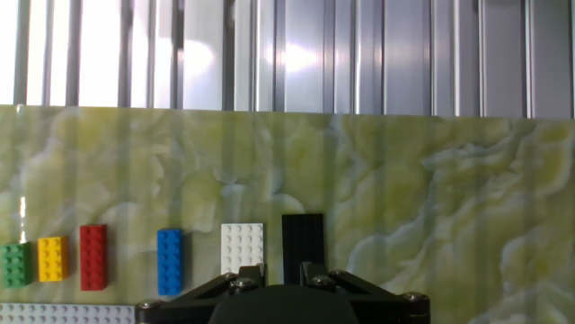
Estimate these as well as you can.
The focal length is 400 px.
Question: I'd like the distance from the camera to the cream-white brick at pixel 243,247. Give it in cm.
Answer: Roughly 31.2 cm from the viewpoint.

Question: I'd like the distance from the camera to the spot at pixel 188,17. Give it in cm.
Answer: Roughly 32.4 cm from the viewpoint.

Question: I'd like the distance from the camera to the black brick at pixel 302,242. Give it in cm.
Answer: Roughly 31.5 cm from the viewpoint.

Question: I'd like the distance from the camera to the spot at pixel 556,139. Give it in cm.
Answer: Roughly 32.7 cm from the viewpoint.

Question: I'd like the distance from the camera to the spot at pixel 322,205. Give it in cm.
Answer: Roughly 31.8 cm from the viewpoint.

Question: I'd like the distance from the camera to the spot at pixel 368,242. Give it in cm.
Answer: Roughly 31.8 cm from the viewpoint.

